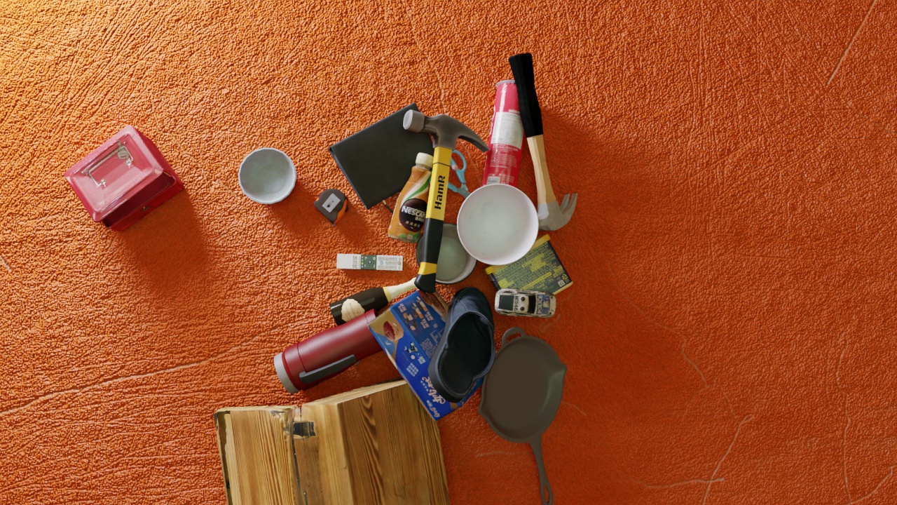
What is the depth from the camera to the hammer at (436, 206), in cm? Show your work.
Edge pixels: (419, 111), (434, 292)
Real size across the line of sight ~ 32.8 cm
Size in pixels = sqrt((434 - 419)**2 + (292 - 111)**2) = 182 px
Focal length ~ 640 px
Depth = focal length * real size / size in pixels = 640 * 32.8 / 182 = 115.3 cm
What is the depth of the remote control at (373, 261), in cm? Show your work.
Edge pixels: (336, 261), (403, 263)
Real size across the line of sight ~ 12.6 cm
Size in pixels = sqrt((403 - 336)**2 + (263 - 261)**2) = 67 px
Depth = focal length * real size / size in pixels = 640 * 12.6 / 67 = 120.4 cm
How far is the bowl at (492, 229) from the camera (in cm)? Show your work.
Edge pixels: (456, 224), (538, 224)
Real size across the line of sight ~ 15.0 cm
Size in pixels = 538 - 456 = 82 px
Depth = focal length * real size / size in pixels = 640 * 15.0 / 82 = 117.1 cm
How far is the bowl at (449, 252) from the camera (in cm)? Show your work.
Edge pixels: (422, 239), (451, 283)
Real size across the line of sight ~ 10.0 cm
Size in pixels = sqrt((451 - 422)**2 + (283 - 239)**2) = 53 px
Depth = focal length * real size / size in pixels = 640 * 10.0 / 53 = 120.8 cm
